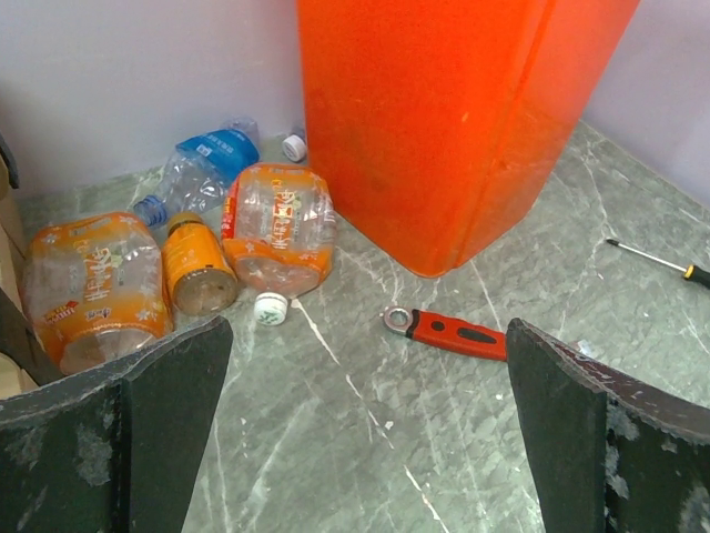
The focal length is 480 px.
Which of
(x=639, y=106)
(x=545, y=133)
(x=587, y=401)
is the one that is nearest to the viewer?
(x=587, y=401)

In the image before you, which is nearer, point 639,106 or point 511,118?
point 511,118

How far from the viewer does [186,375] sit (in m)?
0.119

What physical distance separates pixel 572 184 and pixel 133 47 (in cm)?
59.4

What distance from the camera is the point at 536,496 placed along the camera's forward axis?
39.4 centimetres

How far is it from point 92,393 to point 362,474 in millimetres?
353

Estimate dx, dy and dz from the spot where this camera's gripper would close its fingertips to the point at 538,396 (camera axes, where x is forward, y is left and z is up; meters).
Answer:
(-0.034, -0.042, -0.014)

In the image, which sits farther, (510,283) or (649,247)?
(649,247)

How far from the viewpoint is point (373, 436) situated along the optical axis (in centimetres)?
42.2

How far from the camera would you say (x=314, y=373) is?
0.460 meters

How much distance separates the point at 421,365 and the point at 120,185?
0.435m

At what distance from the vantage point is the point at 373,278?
54.4cm

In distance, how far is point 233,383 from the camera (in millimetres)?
449

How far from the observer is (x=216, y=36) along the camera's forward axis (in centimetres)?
57.7

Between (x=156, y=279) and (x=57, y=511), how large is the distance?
15.66 inches

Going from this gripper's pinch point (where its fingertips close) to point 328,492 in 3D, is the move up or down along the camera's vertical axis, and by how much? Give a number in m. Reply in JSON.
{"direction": "down", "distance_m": 0.166}

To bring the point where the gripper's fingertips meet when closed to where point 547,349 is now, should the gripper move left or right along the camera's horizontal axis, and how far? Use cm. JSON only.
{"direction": "right", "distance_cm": 4.2}

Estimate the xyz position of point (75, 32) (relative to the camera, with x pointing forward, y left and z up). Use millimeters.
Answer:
(507, 285, 239)

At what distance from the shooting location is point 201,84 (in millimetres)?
606

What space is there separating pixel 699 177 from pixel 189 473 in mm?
856

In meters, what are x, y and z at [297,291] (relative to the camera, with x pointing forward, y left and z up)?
(0.509, 0.059, -0.026)

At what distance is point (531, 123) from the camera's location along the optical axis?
1.411 feet

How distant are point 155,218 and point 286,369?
0.240 m

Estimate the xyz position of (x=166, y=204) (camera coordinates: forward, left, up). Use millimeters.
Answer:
(569, 217, 71)

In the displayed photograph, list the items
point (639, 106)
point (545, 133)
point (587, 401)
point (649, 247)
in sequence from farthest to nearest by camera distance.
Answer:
point (639, 106) → point (649, 247) → point (545, 133) → point (587, 401)

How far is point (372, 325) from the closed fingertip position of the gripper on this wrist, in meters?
0.354

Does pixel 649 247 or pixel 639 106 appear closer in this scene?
pixel 649 247
